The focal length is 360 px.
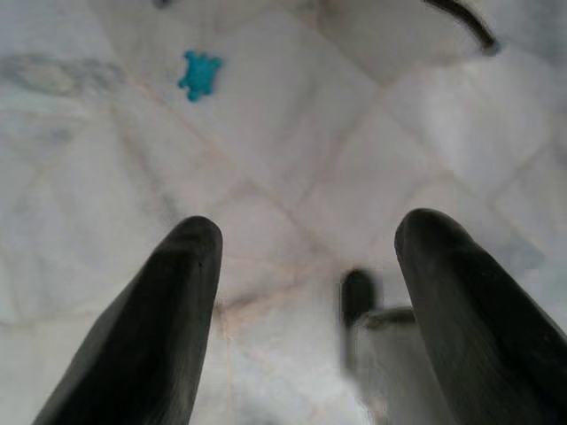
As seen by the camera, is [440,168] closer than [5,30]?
Yes

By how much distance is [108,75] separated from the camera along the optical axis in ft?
2.24

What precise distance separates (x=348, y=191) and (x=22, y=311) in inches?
25.69

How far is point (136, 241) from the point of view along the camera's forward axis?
0.67m

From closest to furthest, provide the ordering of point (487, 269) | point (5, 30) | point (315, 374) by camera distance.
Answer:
point (487, 269)
point (315, 374)
point (5, 30)

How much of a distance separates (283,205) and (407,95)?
30.4cm

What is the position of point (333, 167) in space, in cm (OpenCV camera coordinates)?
(8.5, -8.4, 65.0)

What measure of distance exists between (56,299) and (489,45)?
2.982ft

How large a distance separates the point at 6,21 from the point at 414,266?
0.98m

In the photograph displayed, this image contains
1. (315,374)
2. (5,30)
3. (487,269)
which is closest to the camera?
(487,269)

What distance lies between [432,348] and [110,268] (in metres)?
0.69

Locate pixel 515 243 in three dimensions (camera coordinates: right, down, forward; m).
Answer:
(0.403, 0.052, 0.628)

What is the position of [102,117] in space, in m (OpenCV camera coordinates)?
(-0.352, -0.186, 0.679)

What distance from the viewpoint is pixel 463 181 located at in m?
0.64

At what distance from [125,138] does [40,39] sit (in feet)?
0.96

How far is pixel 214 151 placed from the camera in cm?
66.1

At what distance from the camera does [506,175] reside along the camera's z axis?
0.63 metres

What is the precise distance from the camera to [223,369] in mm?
642

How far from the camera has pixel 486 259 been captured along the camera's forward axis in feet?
0.24

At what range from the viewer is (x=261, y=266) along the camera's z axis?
25.49 inches

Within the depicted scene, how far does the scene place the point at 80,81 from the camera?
2.267 ft
